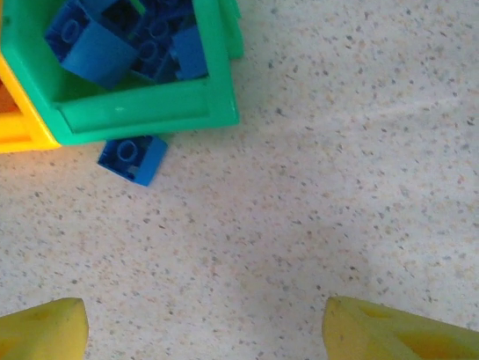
Measuring the blue lego brick at (134,157)'s sideways offset from the gripper along the camera's left-to-right axis, is it positive or negative?
=> negative
When the blue lego brick at (134,157) is dragged toward the photo's centre, which side of it trails, right or left?
=> left
